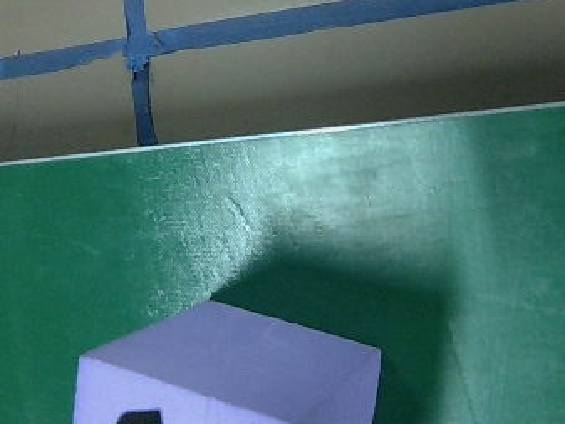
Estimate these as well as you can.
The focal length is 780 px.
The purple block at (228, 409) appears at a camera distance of 0.185 m.
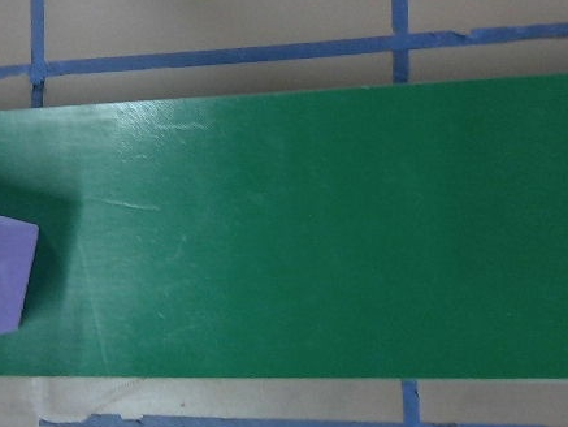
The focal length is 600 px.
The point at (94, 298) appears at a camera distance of 0.330 m.
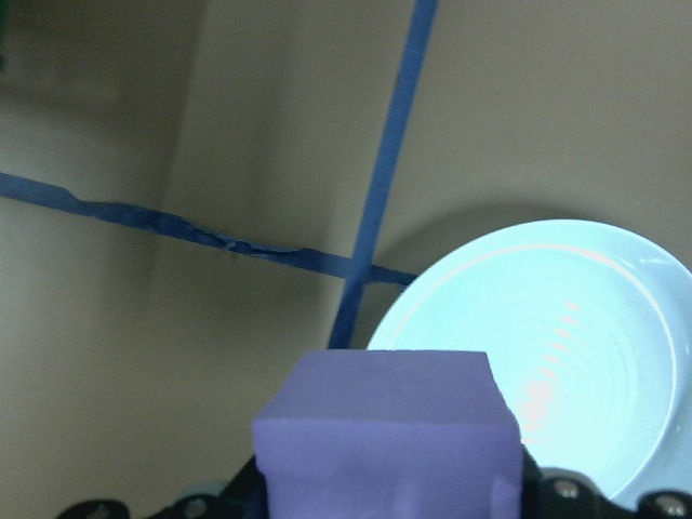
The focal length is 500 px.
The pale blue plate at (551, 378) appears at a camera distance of 0.259 m.
